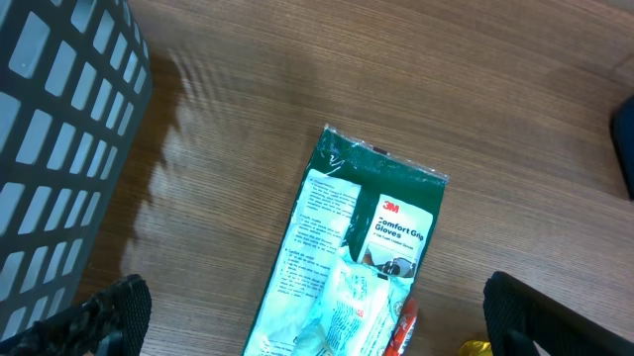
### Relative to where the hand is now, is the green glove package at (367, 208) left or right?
Confirmed: right.

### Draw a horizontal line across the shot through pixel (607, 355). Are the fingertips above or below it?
In the shot, the fingertips are above pixel (607, 355).

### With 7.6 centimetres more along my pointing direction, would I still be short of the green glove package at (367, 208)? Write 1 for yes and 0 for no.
1

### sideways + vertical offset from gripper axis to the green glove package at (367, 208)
Go 4.6 centimetres to the right and 8.5 centimetres down.

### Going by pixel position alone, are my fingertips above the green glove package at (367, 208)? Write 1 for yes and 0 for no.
0.

